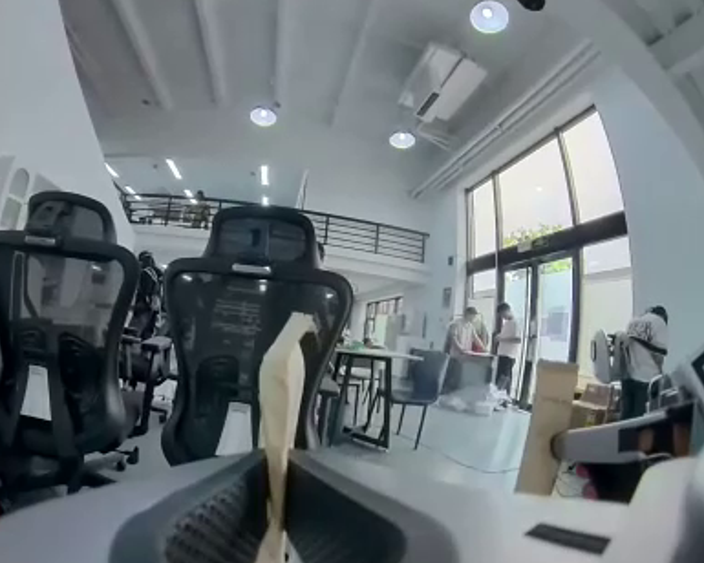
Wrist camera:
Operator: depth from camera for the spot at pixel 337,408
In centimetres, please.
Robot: 195.5 centimetres.
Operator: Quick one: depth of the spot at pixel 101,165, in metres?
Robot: Its depth is about 2.360 metres.
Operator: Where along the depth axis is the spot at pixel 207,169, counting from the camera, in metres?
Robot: That's 5.330 metres.
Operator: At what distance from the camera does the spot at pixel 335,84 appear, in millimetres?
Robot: Estimated at 4780 millimetres.
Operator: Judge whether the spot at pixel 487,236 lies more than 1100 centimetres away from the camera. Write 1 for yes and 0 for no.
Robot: 0
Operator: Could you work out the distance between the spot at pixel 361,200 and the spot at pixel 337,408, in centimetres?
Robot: I get 499.8 centimetres.
